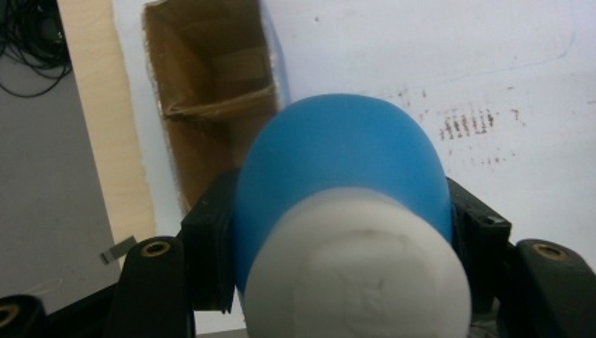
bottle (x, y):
x=345, y=154
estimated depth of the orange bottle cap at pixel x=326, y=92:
orange bottle cap not visible
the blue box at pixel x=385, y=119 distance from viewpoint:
not in the image
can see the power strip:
N
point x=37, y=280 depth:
1160 millimeters
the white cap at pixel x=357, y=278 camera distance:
57 millimeters
